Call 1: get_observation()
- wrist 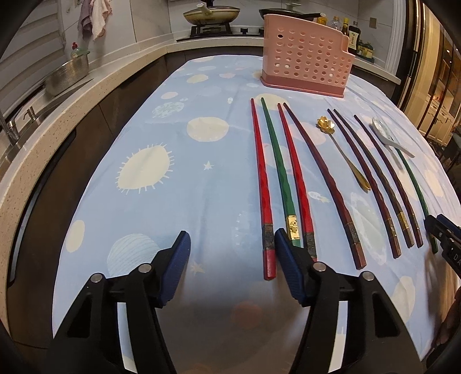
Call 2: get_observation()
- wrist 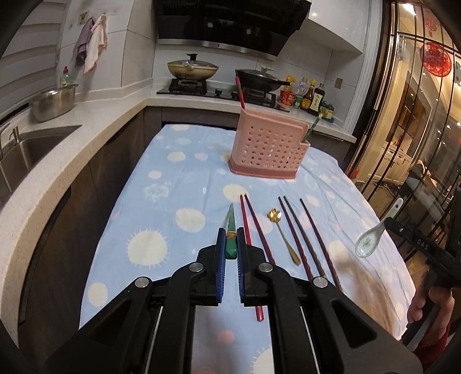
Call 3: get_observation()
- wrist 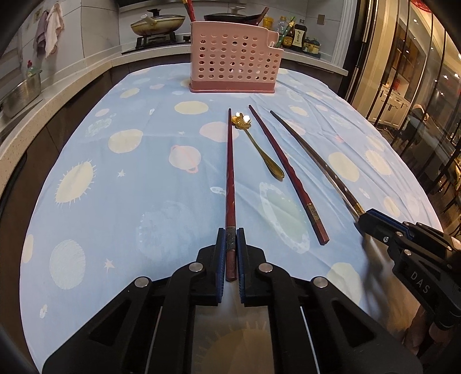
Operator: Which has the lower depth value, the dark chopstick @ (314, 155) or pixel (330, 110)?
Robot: the dark chopstick @ (314, 155)
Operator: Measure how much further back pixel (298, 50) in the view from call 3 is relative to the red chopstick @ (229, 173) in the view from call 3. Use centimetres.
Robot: about 72.3 centimeters
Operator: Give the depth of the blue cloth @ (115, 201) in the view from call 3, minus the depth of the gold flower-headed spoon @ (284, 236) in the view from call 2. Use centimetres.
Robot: -15.8 centimeters
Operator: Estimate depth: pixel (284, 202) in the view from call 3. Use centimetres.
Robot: about 15.5 centimeters
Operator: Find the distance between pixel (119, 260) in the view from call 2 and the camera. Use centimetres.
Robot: about 19.4 centimeters
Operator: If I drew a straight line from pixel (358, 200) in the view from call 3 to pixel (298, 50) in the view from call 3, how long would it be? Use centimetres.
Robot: about 124.1 centimeters
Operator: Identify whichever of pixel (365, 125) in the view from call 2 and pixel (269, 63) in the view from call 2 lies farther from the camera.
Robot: pixel (269, 63) in the view from call 2
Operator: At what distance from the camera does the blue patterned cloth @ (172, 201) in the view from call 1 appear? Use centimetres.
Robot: about 14.2 centimeters
